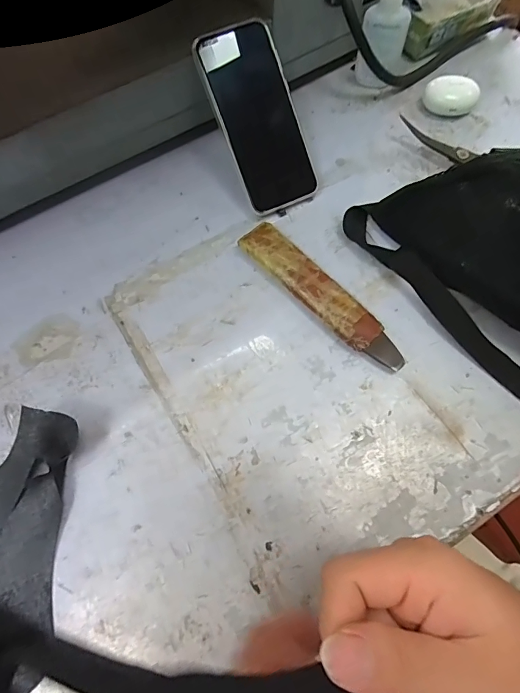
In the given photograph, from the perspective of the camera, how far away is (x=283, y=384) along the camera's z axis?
34.9 cm

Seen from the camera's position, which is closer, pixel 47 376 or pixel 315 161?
pixel 47 376

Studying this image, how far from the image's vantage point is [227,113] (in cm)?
38.1

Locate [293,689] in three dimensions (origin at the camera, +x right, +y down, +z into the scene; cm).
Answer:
(1.5, 15.7, 18.2)

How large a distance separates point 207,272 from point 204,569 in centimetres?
25.7

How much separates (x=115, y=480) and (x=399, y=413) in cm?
24.0

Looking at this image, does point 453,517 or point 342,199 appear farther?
point 342,199

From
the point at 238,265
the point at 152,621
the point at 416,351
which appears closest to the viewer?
the point at 152,621

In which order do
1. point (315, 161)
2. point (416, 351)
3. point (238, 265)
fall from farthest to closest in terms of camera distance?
point (315, 161) > point (238, 265) > point (416, 351)

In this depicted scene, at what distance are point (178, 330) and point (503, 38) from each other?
0.545 metres

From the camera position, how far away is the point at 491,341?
355 mm

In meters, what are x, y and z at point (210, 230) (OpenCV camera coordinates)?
(-0.051, -0.119, 0.411)

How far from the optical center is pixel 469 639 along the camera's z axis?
0.546 ft

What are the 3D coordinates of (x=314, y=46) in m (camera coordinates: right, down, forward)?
(0.060, -0.328, 0.436)

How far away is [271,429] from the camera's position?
1.098 feet

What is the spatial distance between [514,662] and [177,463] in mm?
240

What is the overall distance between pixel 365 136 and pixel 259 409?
0.334 meters

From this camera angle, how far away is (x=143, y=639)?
285 millimetres

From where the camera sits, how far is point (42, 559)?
0.303 m

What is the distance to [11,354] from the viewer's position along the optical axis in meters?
0.366

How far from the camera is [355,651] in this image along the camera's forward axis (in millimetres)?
161

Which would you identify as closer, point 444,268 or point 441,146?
point 444,268

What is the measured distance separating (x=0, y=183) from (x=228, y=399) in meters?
0.288
